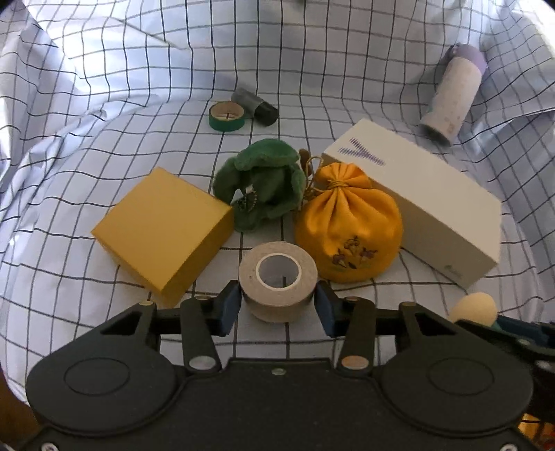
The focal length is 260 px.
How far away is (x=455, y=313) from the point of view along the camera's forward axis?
11.6cm

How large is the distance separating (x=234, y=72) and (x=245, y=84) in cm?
2.7

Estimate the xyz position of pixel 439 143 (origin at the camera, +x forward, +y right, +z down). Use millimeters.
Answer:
(329, 245, -127)

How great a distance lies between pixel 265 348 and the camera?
15.3 cm

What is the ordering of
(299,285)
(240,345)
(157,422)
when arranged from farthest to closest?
(240,345) → (299,285) → (157,422)

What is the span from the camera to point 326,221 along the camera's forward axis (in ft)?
0.57

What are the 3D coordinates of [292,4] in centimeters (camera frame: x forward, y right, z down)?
(26.2, 1.7, -30.9)

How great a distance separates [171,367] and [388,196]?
172 millimetres

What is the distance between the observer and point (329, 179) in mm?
185

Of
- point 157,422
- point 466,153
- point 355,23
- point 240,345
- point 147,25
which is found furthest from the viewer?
point 466,153

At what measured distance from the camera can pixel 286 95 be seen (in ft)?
1.21

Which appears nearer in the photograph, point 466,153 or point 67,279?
point 67,279

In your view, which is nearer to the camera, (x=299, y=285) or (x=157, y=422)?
(x=157, y=422)

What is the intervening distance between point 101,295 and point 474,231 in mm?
304

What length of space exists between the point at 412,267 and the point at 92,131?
1.357 feet

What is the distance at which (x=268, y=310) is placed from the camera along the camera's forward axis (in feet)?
0.42

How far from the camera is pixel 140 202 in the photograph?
0.592 ft

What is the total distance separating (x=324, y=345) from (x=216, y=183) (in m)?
0.14

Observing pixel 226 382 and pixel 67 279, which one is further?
pixel 67 279

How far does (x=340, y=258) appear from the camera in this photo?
0.17m

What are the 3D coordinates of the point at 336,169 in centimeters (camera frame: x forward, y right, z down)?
(18.5, 4.1, -4.2)

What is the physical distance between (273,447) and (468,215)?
220 millimetres

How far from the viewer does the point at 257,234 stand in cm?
21.4
